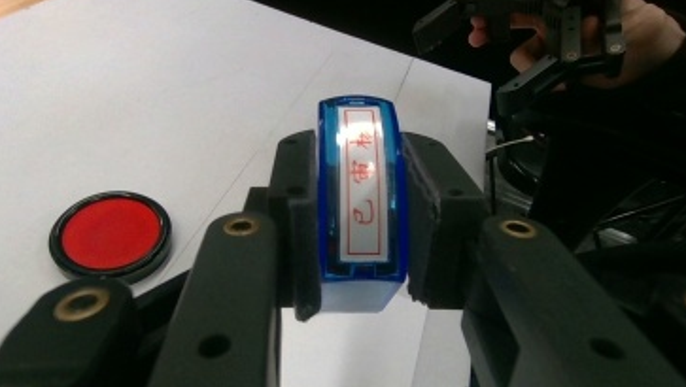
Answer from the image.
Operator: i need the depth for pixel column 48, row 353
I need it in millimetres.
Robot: about 50 mm
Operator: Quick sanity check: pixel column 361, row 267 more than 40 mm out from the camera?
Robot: yes
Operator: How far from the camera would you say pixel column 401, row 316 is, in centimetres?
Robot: about 27.2 cm
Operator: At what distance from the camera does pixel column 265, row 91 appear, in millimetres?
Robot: about 411 mm
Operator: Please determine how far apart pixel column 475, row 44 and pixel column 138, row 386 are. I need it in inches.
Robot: about 13.9 in
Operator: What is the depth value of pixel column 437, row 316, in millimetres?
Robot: about 279 mm
